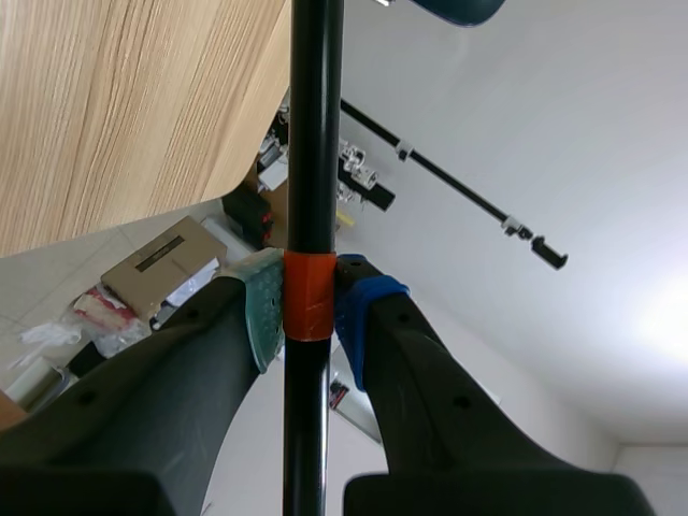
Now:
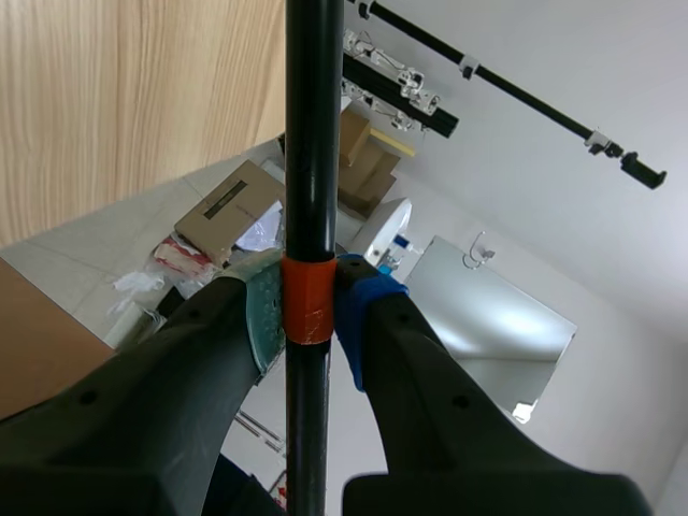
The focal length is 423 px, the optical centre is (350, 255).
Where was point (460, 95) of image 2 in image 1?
[396, 175]
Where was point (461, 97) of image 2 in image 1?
[397, 177]
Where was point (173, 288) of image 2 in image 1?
[90, 344]
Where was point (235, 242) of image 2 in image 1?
[166, 297]
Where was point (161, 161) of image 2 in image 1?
[109, 207]
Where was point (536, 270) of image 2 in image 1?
[464, 341]
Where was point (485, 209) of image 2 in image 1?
[417, 280]
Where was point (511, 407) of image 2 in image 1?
hidden
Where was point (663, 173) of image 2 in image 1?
[565, 256]
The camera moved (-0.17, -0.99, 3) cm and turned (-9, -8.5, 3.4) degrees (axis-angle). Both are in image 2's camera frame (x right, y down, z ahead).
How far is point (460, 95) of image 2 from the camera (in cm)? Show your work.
In image 1: (396, 175)
Lens distortion: small
With the camera's turn undone = (396, 175) rotated by (9, 8.5, -3.4) degrees = (457, 95)
Parallax in x = 457 - 460 = -3 px, too small to triangulate
Depth ≈ 165.2 cm
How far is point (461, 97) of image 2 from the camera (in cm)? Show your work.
In image 1: (397, 177)
Lens distortion: small
With the camera's turn undone = (397, 177) rotated by (9, 8.5, -3.4) degrees = (459, 97)
Parallax in x = 459 - 461 = -2 px, too small to triangulate
Depth ≈ 166.3 cm
